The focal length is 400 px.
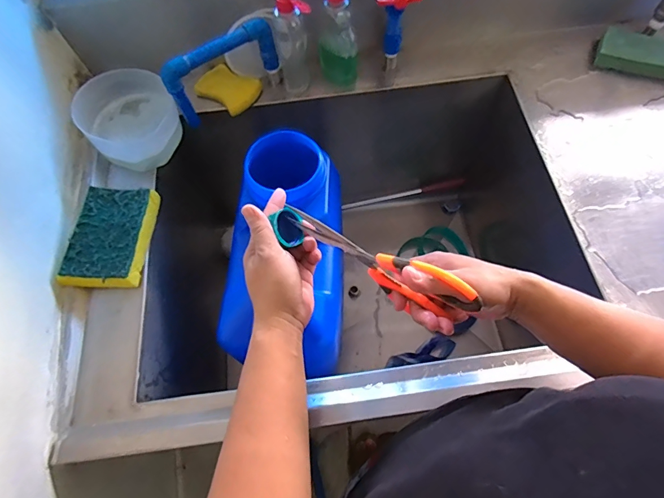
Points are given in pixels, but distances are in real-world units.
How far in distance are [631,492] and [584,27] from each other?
32.22 inches

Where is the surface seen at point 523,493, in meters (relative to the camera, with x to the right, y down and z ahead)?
(0.097, 0.123, 0.199)

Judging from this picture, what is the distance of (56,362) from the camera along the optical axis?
1.618 feet

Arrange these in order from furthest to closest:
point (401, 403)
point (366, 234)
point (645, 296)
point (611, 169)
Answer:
point (366, 234), point (611, 169), point (645, 296), point (401, 403)

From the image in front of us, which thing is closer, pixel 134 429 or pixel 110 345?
pixel 134 429

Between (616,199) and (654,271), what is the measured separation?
11.4 centimetres

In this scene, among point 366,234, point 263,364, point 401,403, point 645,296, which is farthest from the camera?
point 366,234

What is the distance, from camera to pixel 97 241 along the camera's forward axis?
54.4 centimetres

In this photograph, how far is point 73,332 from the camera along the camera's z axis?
52.1 cm

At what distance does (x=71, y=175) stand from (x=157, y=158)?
12.2cm

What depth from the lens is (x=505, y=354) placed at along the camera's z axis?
0.485m

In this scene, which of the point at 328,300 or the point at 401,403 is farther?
the point at 328,300

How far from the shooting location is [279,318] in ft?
1.220

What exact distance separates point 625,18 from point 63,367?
1027 millimetres

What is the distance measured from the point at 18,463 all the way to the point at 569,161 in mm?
790

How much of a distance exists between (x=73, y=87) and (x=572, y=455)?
814mm

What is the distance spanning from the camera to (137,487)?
0.596 m

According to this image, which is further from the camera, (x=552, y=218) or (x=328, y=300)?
(x=552, y=218)

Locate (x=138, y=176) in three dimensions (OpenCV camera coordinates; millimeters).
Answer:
(-304, -114, 634)

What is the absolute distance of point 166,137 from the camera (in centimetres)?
63.6

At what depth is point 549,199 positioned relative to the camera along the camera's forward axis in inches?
24.14

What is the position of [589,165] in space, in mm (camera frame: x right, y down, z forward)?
(392, -127, 598)

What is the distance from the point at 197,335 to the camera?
73.5 centimetres
